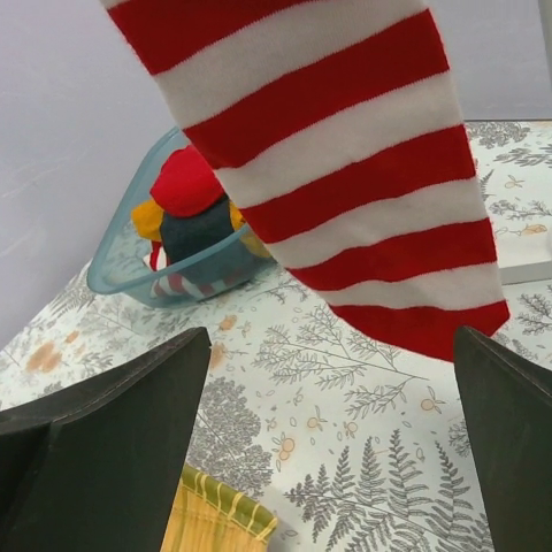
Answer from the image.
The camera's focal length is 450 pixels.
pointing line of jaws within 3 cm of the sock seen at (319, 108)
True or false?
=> false
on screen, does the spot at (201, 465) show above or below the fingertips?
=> below
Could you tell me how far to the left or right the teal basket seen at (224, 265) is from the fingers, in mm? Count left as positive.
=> +106
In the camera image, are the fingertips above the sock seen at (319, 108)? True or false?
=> false
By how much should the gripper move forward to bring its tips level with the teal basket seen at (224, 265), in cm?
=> 21.5
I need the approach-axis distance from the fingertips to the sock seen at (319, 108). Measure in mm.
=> 38
